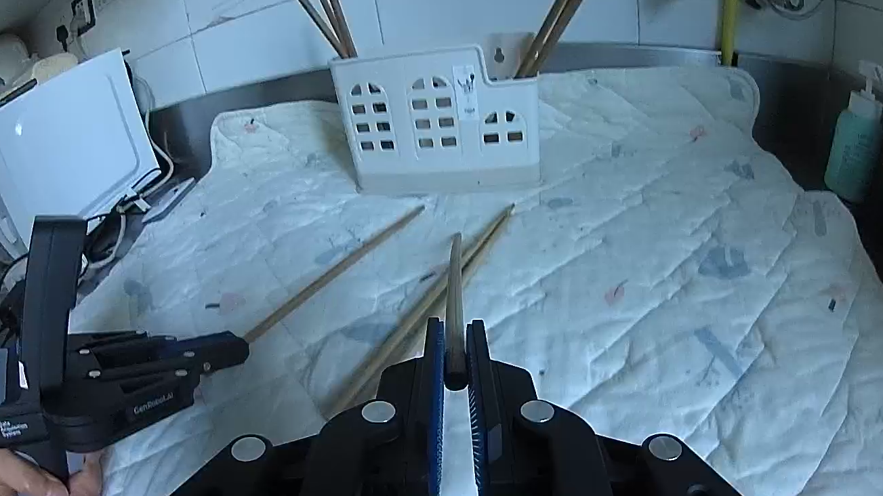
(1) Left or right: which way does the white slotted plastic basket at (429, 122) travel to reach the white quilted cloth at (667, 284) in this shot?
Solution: Right
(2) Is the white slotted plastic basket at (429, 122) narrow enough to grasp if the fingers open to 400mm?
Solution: Yep
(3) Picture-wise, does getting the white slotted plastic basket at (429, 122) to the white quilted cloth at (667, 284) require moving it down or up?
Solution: Down
